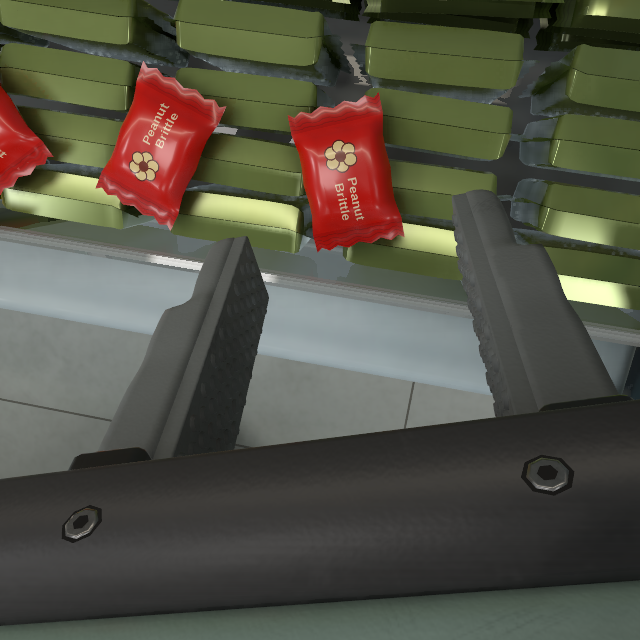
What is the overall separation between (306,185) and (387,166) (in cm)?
2.9

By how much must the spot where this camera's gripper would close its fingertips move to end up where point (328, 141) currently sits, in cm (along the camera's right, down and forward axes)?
(-0.6, -4.3, 5.2)

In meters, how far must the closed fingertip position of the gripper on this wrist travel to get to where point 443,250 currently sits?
0.078

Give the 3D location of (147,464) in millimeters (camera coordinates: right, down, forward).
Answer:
(-21, 18, 72)

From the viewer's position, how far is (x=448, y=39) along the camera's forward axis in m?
0.202

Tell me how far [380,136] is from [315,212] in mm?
34

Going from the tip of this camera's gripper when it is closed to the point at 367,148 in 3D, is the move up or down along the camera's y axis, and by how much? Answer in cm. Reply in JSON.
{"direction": "up", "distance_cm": 4.0}

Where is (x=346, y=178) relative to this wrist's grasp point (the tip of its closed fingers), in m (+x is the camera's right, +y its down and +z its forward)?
(0.000, -0.031, 0.052)

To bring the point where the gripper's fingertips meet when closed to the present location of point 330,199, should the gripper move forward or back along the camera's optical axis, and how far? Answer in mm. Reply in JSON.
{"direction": "forward", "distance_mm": 56}

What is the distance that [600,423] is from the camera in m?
0.061

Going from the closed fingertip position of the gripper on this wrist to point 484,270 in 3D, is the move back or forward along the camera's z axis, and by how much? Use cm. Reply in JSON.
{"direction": "back", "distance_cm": 4.0}

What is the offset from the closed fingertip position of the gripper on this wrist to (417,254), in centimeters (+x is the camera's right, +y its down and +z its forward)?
(2.8, -0.6, 7.0)

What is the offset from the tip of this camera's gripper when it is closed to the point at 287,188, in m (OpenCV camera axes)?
(-0.021, -0.031, 0.072)

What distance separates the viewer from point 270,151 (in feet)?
0.723

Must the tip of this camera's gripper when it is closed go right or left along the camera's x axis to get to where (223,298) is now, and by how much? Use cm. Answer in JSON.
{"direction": "left", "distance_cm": 2.9}

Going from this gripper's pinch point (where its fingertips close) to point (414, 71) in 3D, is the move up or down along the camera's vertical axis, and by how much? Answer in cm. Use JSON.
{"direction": "up", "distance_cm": 6.9}

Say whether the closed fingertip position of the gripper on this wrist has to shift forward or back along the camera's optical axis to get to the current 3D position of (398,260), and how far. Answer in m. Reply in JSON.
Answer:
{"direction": "forward", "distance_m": 0.073}

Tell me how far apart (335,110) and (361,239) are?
0.149 feet

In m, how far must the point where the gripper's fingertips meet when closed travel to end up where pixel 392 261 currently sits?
0.076

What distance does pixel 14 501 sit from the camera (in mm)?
72
